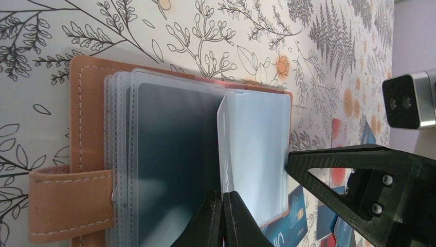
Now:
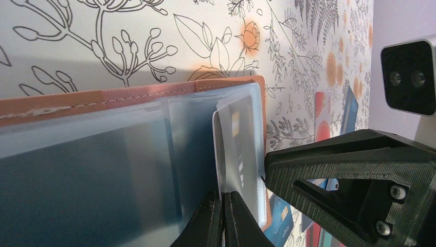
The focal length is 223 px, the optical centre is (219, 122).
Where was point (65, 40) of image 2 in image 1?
[185, 53]
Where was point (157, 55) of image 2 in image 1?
[225, 68]
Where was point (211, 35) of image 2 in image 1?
[257, 61]
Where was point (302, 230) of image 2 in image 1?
[316, 238]
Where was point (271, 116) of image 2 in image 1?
[294, 127]
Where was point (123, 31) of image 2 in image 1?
[210, 52]
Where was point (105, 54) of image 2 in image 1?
[200, 63]
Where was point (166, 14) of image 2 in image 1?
[233, 45]
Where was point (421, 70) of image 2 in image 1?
[409, 96]
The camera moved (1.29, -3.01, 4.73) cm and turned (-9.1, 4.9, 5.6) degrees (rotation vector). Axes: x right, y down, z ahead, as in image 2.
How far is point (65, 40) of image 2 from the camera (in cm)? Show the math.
Same point in image 1: (185, 53)
Lens distortion: small
Corrected for the turn = (185, 53) rotated by (9.1, -4.9, -5.6) degrees = (153, 15)
Disparity in x = 153 - 65 = 88 px
Pixels from centre = 153 - 219 = -66 px
Depth = (focal length × move right - pixels from centre × move ahead) / disparity = (223 × 1.29 - (-66) × 4.73) / 88 = (287.67 - (-312.18)) / 88 = 599.85 / 88 = 6.8 cm
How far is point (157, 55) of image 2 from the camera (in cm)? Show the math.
Same point in image 1: (225, 68)
Lens distortion: small
Corrected for the turn = (225, 68) rotated by (9.1, -4.9, -5.6) degrees = (198, 29)
Disparity in x = 198 - 157 = 41 px
Pixels from centre = 198 - 219 = -21 px
Depth = (focal length × move right - pixels from centre × move ahead) / disparity = (223 × 1.29 - (-21) × 4.73) / 41 = (287.67 - (-99.33)) / 41 = 387 / 41 = 9.4 cm
